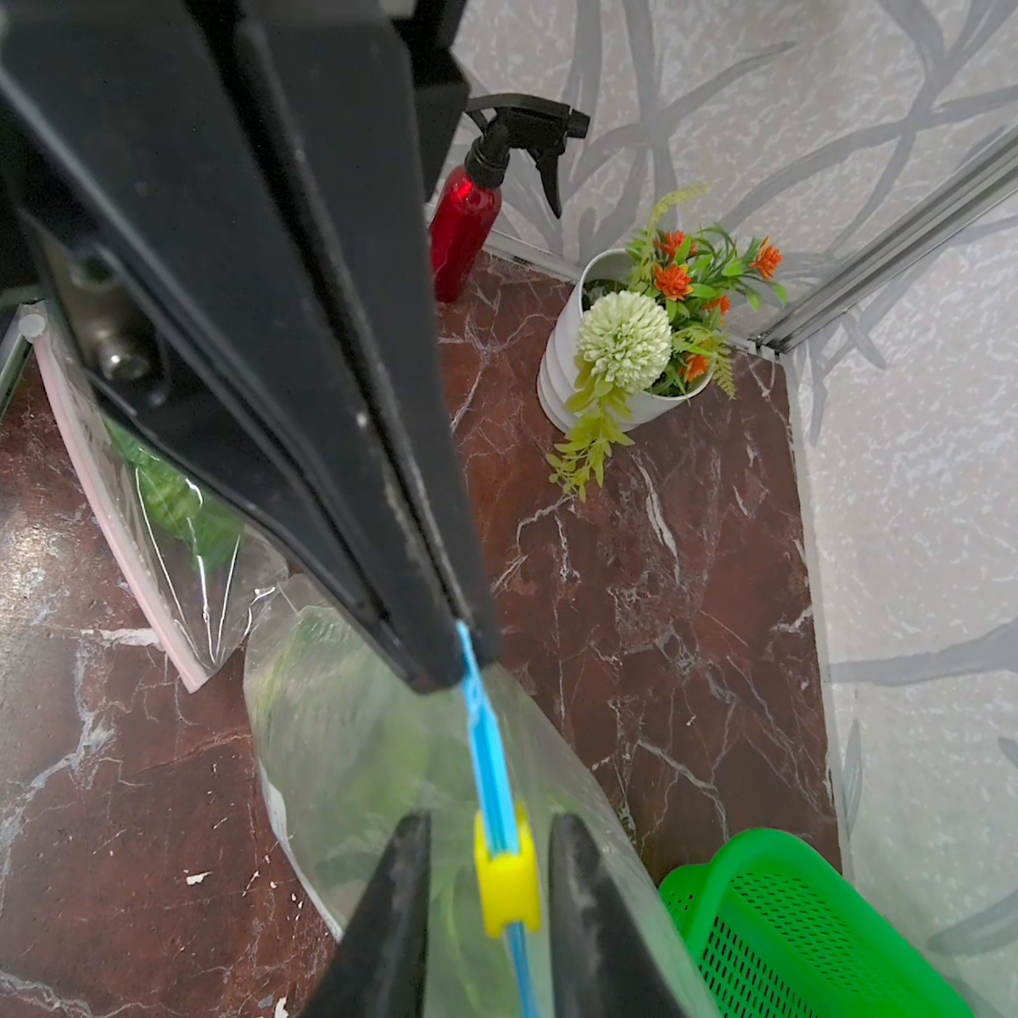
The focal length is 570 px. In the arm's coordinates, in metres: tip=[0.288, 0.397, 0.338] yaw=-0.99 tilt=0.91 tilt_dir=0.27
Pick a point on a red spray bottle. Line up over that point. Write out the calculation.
Red spray bottle: at (530, 125)
Where the gripper would land: (490, 838)
Offset right in the picture: about 0.082 m
Offset up in the picture: about 0.390 m
Picture right, in the arm's axes = (cos(yaw), sin(yaw)) = (cos(-0.99), sin(-0.99)) = (0.549, -0.836)
Picture up, in the arm's axes = (-sin(yaw), cos(yaw)) = (0.836, 0.549)
Move = offset right * picture right + offset up * picture up = 0.082 * (0.549, -0.836) + 0.390 * (0.836, 0.549) = (0.371, 0.146) m
Target = tip + move = (0.288, 0.397) + (0.371, 0.146) = (0.659, 0.543) m
Length of the move = sqrt(0.371^2 + 0.146^2) = 0.399 m
Lined up already (within 0.02 m)? 0.399 >= 0.02, so no
